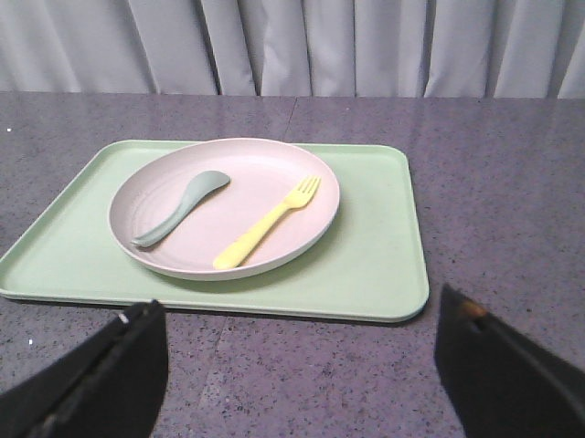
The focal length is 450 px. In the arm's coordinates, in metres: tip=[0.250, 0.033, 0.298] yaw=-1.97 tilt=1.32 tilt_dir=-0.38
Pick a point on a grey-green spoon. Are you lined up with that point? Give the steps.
Grey-green spoon: at (207, 182)
Where the gripper would land if it went straight down: below the picture
Gap right in the picture ≈ -0.106 m
Gap up in the picture ≈ 0.338 m
Picture right, in the arm's axes = (cos(yaw), sin(yaw)) = (cos(-1.97), sin(-1.97)) = (-0.389, -0.921)
Picture up, in the arm's axes = (-sin(yaw), cos(yaw)) = (0.921, -0.389)
Move = gap right × picture right + gap up × picture up = -0.106 × (-0.389, -0.921) + 0.338 × (0.921, -0.389) = (0.353, -0.034) m
Target = tip + move = (0.250, 0.033) + (0.353, -0.034) = (0.603, -0.001) m
Distance to move = √(0.353² + (-0.034)²) = 0.355 m
Lined up (within 0.02 m)? 0.355 ≥ 0.02, so no
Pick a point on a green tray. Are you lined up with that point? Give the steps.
Green tray: at (362, 273)
Where the gripper would land if it went straight down: below the picture
Gap right in the picture ≈ 0.044 m
Gap up in the picture ≈ 0.210 m
Picture right, in the arm's axes = (cos(yaw), sin(yaw)) = (cos(-1.97), sin(-1.97)) = (-0.389, -0.921)
Picture up, in the arm's axes = (-sin(yaw), cos(yaw)) = (0.921, -0.389)
Move = gap right × picture right + gap up × picture up = 0.044 × (-0.389, -0.921) + 0.210 × (0.921, -0.389) = (0.176, -0.122) m
Target = tip + move = (0.250, 0.033) + (0.176, -0.122) = (0.426, -0.089) m
Distance to move = √(0.176² + (-0.122)²) = 0.214 m
Lined up (within 0.02 m)? 0.214 ≥ 0.02, so no
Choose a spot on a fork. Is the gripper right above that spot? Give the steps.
Fork: at (299, 196)
Where the gripper would land if it went straight down: below the picture
Gap right in the picture ≈ -0.008 m
Gap up in the picture ≈ 0.321 m
Picture right, in the arm's axes = (cos(yaw), sin(yaw)) = (cos(-1.97), sin(-1.97)) = (-0.389, -0.921)
Picture up, in the arm's axes = (-sin(yaw), cos(yaw)) = (0.921, -0.389)
Move = gap right × picture right + gap up × picture up = -0.008 × (-0.389, -0.921) + 0.321 × (0.921, -0.389) = (0.299, -0.118) m
Target = tip + move = (0.250, 0.033) + (0.299, -0.118) = (0.549, -0.085) m
Distance to move = √(0.299² + (-0.118)²) = 0.321 m
Lined up (within 0.02 m)? 0.321 ≥ 0.02, so no
